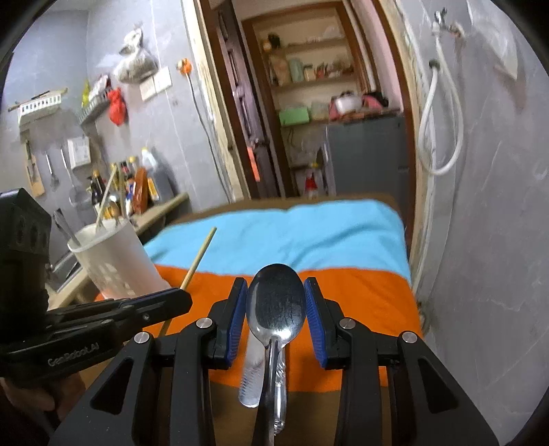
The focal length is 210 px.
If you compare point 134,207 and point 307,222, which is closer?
point 307,222

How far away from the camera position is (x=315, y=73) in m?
1.47

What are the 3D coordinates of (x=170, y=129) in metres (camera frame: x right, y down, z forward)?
(-0.408, -0.400, 0.710)

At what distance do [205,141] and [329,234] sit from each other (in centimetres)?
62.6

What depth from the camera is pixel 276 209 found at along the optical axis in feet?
1.29

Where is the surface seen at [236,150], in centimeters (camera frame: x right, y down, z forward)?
(-13.6, -30.2, 76.0)

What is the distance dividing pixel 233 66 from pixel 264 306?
1.51m

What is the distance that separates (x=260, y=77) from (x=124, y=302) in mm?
1883

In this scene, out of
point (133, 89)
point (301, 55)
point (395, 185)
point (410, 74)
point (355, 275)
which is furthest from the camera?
point (301, 55)

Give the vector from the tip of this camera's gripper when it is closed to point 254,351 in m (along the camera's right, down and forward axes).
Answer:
(-0.018, 0.080, 0.047)

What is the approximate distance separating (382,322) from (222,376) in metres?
0.16

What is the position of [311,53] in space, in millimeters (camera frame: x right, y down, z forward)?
(365, -1619, 1405)

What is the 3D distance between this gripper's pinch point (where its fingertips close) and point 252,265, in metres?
0.17

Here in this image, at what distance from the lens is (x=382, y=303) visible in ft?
0.62

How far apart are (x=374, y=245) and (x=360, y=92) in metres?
1.82

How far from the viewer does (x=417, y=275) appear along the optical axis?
77.1 centimetres

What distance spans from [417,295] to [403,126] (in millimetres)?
852

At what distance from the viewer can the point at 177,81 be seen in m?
0.60

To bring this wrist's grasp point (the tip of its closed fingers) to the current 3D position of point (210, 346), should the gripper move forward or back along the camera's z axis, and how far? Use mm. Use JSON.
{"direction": "back", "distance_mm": 63}

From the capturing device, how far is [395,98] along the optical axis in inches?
39.37

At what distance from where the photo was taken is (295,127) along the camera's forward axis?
69.47 inches

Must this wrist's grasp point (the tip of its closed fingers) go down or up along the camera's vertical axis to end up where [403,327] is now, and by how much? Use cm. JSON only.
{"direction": "down", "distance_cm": 6.0}

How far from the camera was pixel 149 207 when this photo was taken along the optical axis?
794 millimetres

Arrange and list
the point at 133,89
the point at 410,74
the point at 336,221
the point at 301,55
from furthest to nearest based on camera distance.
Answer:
the point at 301,55, the point at 133,89, the point at 410,74, the point at 336,221

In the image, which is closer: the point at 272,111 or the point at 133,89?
the point at 133,89

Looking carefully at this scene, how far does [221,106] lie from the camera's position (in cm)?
66.3

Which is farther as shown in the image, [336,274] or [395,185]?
[395,185]
